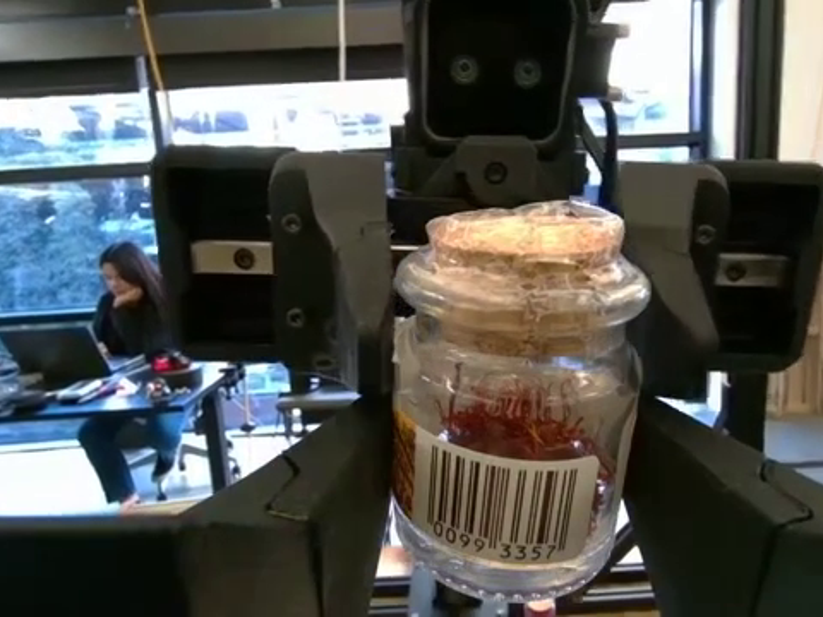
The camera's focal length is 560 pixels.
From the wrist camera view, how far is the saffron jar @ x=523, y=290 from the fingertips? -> 4.0 centimeters
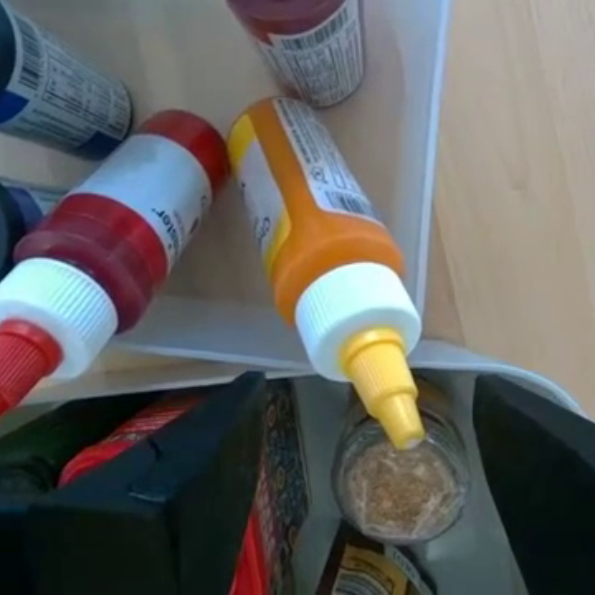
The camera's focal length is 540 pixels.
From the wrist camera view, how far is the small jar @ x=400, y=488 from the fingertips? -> 4.8 centimeters
